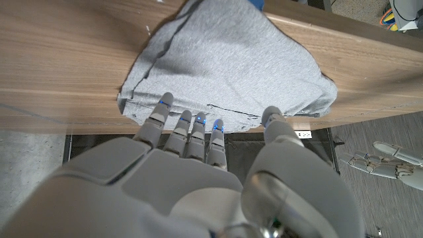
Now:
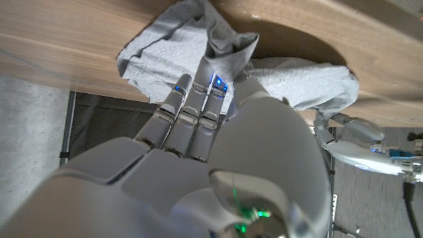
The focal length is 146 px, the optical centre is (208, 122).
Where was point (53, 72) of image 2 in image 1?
[51, 118]
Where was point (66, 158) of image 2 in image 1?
hidden
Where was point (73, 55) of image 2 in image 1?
[71, 98]
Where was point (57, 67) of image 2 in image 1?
[55, 112]
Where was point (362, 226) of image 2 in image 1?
[383, 227]
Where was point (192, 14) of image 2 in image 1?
moved
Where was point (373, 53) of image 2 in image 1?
[336, 54]
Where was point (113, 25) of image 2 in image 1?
[110, 65]
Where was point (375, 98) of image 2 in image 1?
[353, 93]
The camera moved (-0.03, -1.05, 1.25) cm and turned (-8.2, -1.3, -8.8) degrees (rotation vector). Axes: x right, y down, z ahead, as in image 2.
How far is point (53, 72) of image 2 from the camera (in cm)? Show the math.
Match in image 1: (51, 118)
Lens distortion: small
With the camera's turn undone = (51, 118) rotated by (8.2, 1.3, 8.8) degrees = (58, 73)
Disparity in x = 58 − 53 = 5 px, too small to triangulate
Estimated depth ≈ 39.6 cm
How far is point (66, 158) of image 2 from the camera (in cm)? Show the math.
Match in image 1: hidden, so can't triangulate
Estimated depth ≈ 66.9 cm
